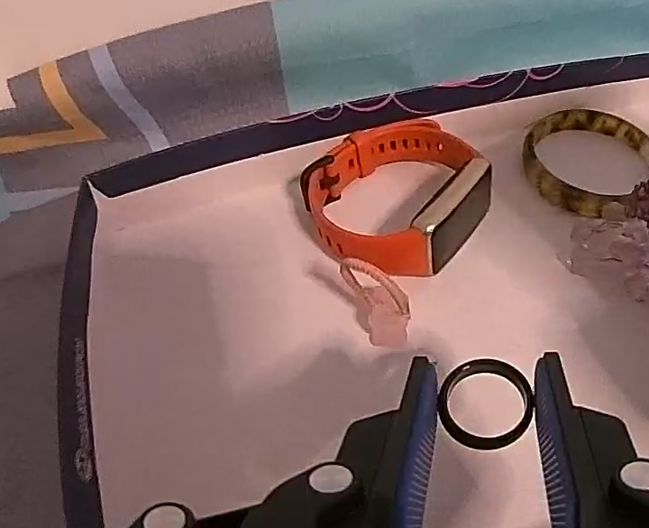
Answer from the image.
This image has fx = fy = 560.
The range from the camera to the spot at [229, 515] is 3.3 inches.
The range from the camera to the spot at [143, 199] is 8.4 inches.
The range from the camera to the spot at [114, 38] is 9.9 inches.
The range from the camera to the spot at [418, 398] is 4.1 inches.
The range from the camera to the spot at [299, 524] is 2.9 inches.
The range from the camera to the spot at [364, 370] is 6.7 inches.
